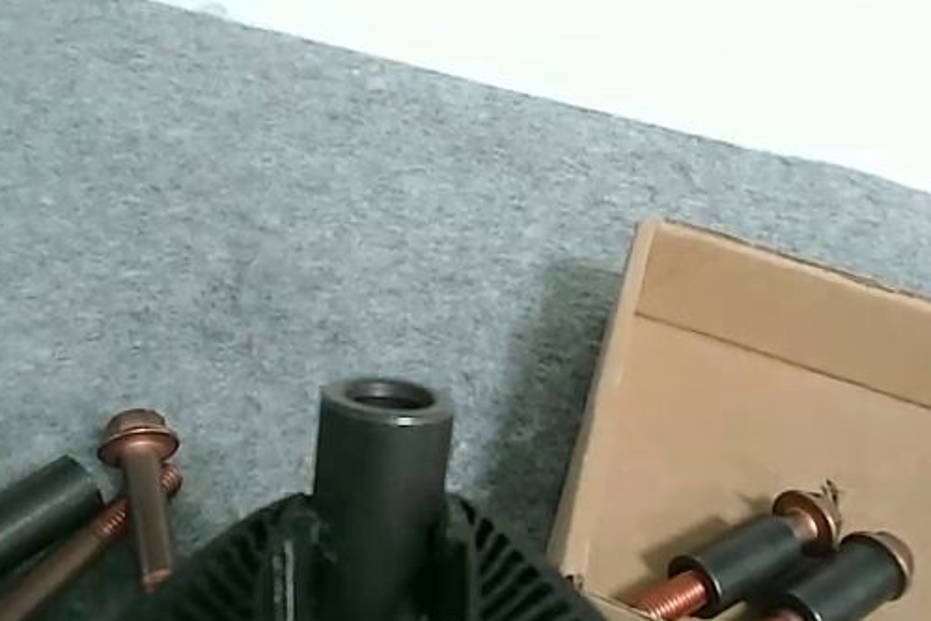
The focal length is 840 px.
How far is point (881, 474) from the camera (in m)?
0.28
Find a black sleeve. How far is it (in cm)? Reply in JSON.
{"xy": [379, 498], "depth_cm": 11.7}
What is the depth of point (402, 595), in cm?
12.1
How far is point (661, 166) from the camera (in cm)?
40.1
